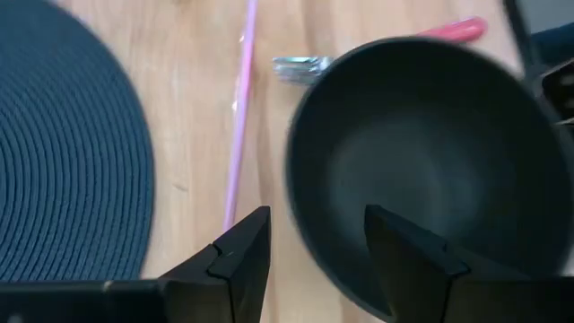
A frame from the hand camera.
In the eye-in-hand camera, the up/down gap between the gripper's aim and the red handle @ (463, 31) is 7.8 cm up.
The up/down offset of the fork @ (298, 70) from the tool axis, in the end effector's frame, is 4.7 cm up.
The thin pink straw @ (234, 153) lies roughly 11.5 cm from the fingertips.
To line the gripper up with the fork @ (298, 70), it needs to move 0.4 cm left.
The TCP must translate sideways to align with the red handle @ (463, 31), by 13.5 cm right.
